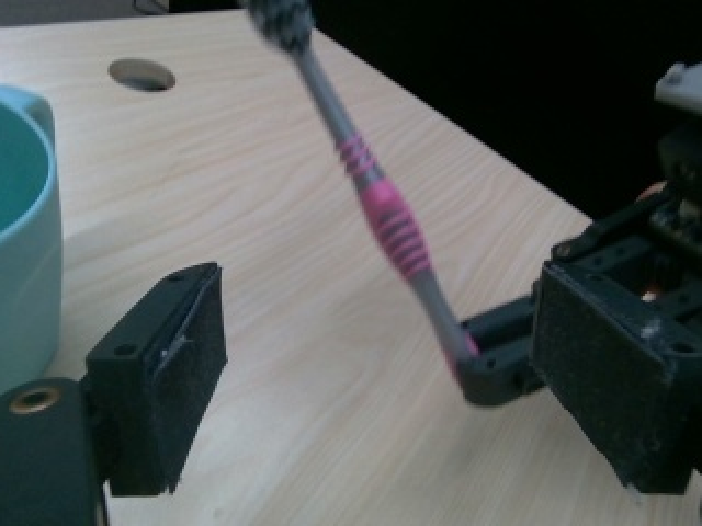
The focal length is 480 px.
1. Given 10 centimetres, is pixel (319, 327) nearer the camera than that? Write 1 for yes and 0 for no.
0
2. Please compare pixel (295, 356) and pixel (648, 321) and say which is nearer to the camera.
Pixel (648, 321)
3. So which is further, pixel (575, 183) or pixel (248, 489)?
Pixel (575, 183)
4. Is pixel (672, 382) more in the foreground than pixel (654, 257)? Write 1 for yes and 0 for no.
1
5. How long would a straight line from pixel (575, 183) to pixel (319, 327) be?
81.2 centimetres
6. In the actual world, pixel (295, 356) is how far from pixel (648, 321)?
19.0 centimetres
